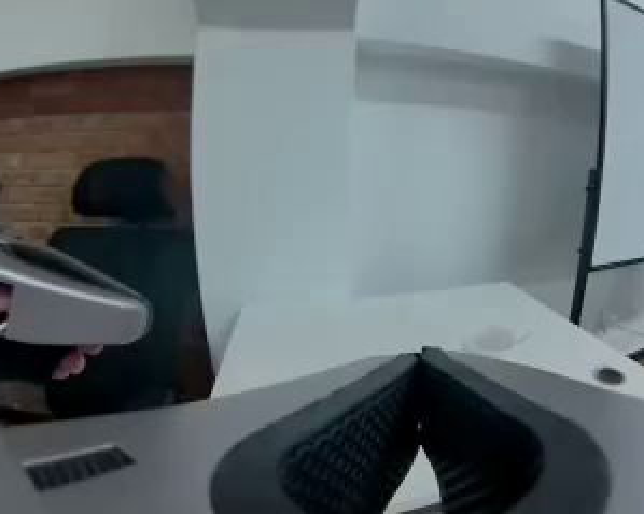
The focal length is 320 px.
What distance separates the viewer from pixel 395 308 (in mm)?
839

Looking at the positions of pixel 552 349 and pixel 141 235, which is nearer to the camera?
pixel 552 349

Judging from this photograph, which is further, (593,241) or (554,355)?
(593,241)

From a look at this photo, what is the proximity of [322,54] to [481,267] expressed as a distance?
2.918 ft

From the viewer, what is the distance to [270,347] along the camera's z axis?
2.294ft

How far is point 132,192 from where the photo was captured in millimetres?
896

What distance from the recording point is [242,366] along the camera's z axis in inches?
25.11

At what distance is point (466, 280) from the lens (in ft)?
3.62

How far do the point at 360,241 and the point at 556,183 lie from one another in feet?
2.56

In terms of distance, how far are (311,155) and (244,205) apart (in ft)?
0.69

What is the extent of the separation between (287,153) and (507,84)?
774mm

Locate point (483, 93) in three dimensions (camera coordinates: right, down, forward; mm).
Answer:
(514, -534, 880)

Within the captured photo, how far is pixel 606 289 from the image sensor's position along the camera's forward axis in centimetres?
109.4

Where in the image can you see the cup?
[490, 340]

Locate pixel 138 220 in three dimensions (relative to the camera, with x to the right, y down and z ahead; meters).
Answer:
(-0.522, -0.086, 0.920)

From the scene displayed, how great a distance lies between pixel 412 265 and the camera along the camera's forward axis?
1074 millimetres

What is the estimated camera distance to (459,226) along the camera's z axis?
103.5 cm

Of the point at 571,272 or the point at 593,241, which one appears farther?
the point at 571,272
